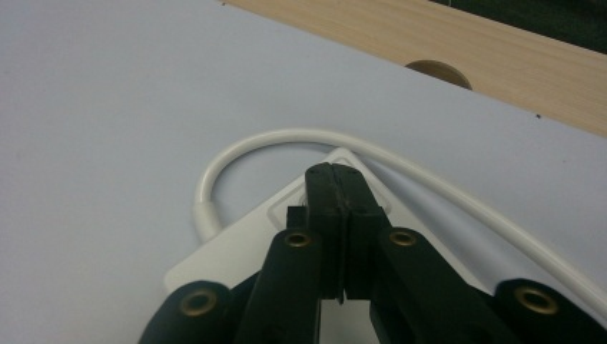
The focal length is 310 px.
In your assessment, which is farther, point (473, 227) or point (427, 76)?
point (427, 76)

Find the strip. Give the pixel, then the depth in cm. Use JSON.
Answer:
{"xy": [236, 248], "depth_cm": 10.6}

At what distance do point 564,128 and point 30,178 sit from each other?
267 mm

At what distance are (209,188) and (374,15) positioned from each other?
181mm

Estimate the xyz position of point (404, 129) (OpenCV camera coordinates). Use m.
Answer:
(0.052, -0.021, 0.158)

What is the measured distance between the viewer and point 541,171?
0.480ft

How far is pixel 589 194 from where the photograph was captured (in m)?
0.141

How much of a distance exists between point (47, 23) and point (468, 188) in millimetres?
271

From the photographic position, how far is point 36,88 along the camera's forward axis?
0.177 m

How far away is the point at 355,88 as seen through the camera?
6.73 inches

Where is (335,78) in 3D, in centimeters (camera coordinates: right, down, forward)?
(1.8, -5.2, 17.4)

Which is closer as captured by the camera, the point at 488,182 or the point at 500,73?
the point at 488,182

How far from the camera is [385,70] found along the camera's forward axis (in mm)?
176

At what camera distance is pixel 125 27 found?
19.8 cm

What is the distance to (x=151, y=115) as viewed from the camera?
0.546 feet

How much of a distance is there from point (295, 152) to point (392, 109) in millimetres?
57

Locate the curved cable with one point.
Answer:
(287,135)

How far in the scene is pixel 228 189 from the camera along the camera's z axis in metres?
0.144

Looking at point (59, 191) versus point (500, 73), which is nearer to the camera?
point (59, 191)
